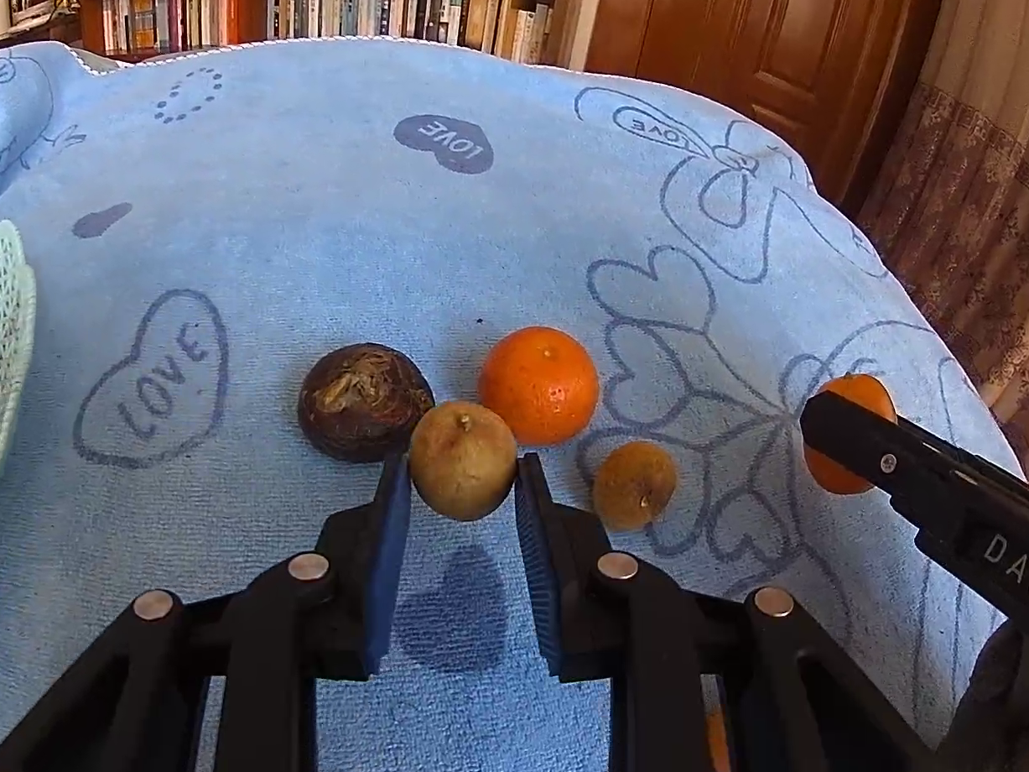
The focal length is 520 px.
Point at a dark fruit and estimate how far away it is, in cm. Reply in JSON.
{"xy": [366, 402], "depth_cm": 14.7}
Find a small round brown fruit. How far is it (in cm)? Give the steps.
Location: (462, 472)
Endpoints: (442, 514), (481, 406)
Size in the image = sqrt((481 - 442)^2 + (514 - 406)^2) = 115 px
Physical size ≈ 2.7 cm
Depth = focal length * physical size / size in the image = 520 * 2.7 / 115 = 12.2 cm
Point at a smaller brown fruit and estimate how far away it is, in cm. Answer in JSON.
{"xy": [634, 486], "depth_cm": 14.0}
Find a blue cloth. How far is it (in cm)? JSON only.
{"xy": [314, 211], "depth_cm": 24.0}
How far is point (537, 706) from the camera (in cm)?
10.9
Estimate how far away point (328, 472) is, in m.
0.151
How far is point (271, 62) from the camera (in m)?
0.355
